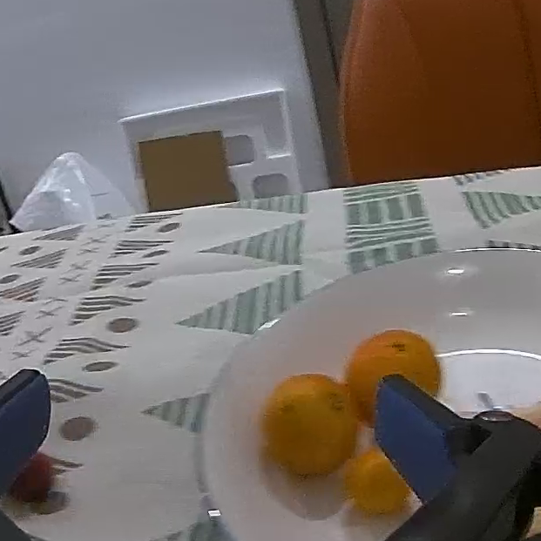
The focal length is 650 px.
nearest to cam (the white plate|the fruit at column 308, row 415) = The fruit.
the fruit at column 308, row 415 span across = 3.7cm.
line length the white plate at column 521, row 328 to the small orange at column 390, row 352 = 7.7cm.
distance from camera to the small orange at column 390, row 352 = 25.1cm.
